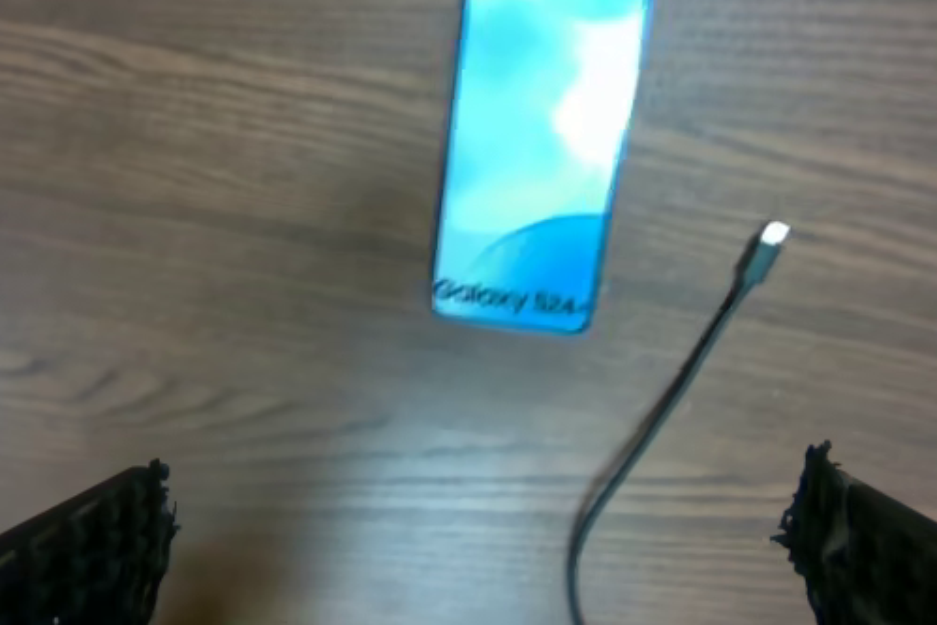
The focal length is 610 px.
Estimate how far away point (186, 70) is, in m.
0.272
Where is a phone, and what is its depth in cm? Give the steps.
Location: (556, 12)
Opposite edges: (449, 130), (623, 152)
Apparent span = sqrt((623 - 449)**2 + (152 - 130)**2) = 175 px
True span ~ 7.6 cm
Depth = focal length * true span / apparent span = 610 * 7.6 / 175 = 26.5 cm
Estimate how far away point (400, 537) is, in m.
0.329
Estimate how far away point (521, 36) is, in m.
0.253
